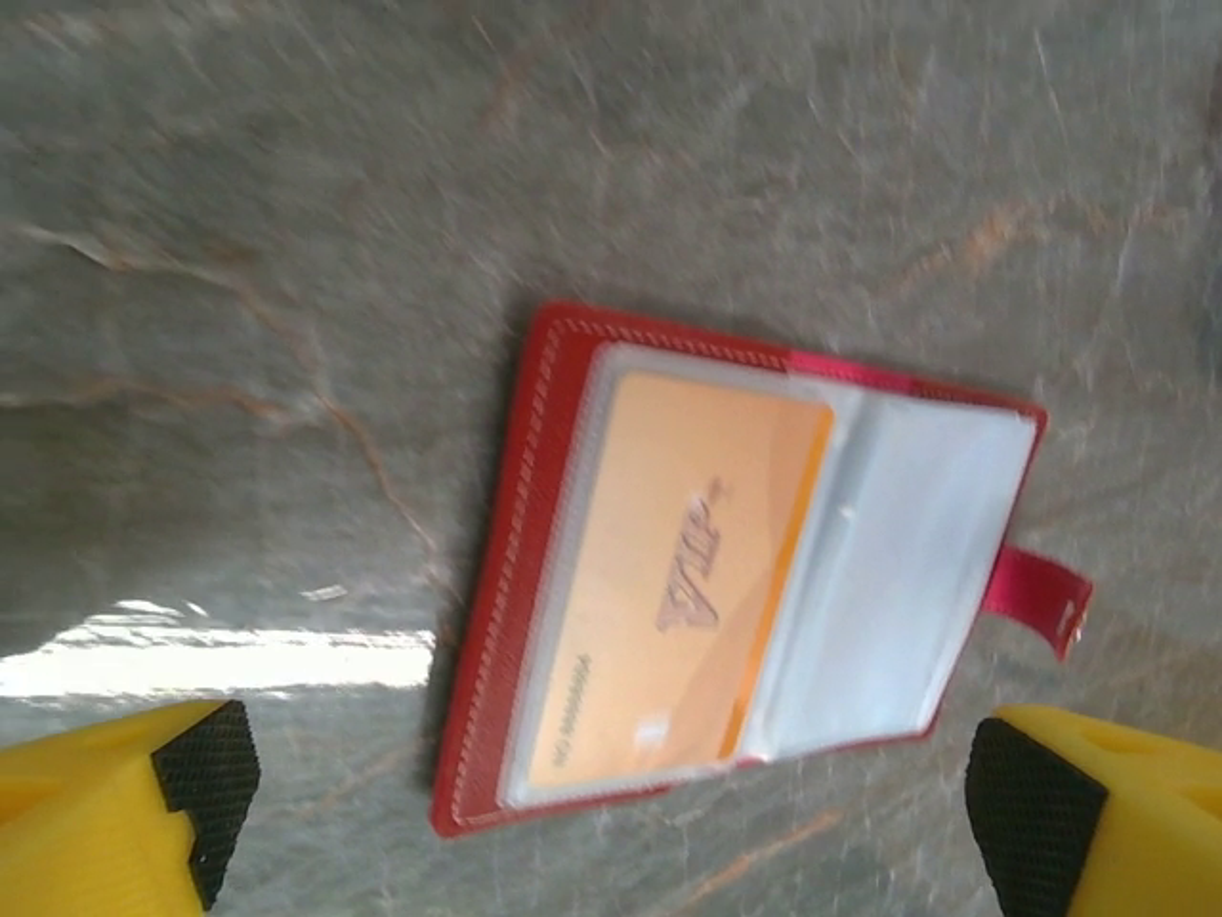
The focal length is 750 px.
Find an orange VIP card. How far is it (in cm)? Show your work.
Location: (669, 587)
Endpoints: (621, 778), (723, 384)
Size in pixels = √((723 − 621)² + (778 − 384)²) = 407 px
Actual size ≈ 8.6 cm
Distance = focal length × actual size ÷ size in pixels = 750 × 8.6 ÷ 407 = 15.8 cm
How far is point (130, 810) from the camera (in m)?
0.07
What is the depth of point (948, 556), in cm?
19.5
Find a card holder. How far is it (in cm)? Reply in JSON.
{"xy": [745, 562], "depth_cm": 15.9}
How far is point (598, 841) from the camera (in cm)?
17.8
